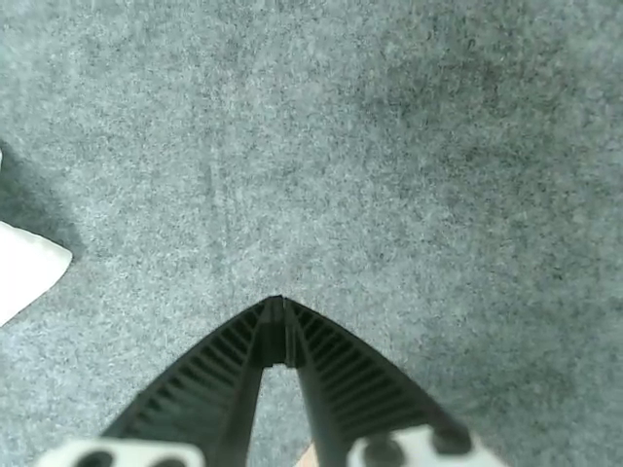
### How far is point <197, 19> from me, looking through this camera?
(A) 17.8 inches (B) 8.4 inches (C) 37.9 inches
(B) 8.4 inches

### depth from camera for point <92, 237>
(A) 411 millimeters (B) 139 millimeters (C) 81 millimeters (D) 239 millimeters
(D) 239 millimeters

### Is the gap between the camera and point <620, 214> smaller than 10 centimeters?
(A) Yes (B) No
(B) No

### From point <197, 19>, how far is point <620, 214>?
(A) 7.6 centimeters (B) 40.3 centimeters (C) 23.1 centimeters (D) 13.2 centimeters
(C) 23.1 centimeters

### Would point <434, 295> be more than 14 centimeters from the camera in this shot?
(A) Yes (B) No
(A) Yes

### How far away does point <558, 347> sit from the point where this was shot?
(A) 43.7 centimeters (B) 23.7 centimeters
(B) 23.7 centimeters

